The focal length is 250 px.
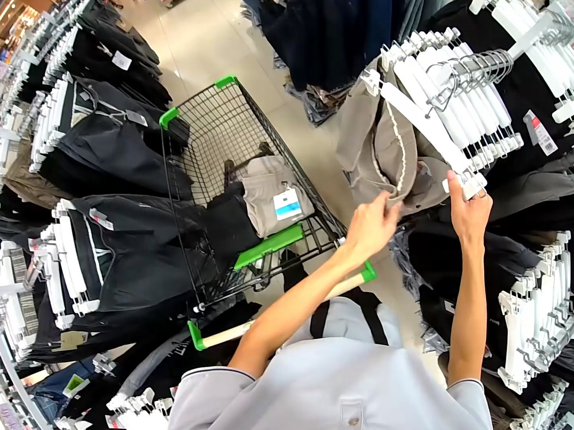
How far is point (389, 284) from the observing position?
141.7 centimetres

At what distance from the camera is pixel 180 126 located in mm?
999

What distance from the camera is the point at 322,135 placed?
154.4cm

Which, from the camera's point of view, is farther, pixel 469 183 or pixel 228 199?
pixel 228 199

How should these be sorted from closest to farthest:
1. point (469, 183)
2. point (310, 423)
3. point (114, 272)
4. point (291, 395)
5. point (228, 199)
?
point (310, 423), point (291, 395), point (469, 183), point (114, 272), point (228, 199)

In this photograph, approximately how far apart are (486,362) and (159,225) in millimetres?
1116

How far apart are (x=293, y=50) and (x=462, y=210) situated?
837 mm

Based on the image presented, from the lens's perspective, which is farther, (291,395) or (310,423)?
(291,395)

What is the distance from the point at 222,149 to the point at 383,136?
0.842 meters

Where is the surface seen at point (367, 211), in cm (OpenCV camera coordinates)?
(14.1, -0.7, 41.5)

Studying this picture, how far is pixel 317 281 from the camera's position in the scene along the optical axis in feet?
1.357

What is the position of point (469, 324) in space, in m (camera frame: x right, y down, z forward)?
(0.319, 0.190, 0.308)

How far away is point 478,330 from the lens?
0.983ft

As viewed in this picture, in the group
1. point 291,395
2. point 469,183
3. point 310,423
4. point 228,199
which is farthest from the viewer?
point 228,199

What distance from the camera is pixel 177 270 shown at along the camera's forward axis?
799 millimetres

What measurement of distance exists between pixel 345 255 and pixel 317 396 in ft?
0.794

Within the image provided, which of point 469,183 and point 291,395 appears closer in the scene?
point 291,395

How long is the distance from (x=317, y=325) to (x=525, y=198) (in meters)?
0.559

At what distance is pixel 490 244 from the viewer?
44.9 centimetres

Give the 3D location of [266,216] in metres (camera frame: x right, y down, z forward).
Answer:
(-0.075, 0.006, 0.914)

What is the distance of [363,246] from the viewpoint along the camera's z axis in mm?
409

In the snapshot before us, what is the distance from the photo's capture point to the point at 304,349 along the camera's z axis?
1.114 feet

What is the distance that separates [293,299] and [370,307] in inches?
11.01
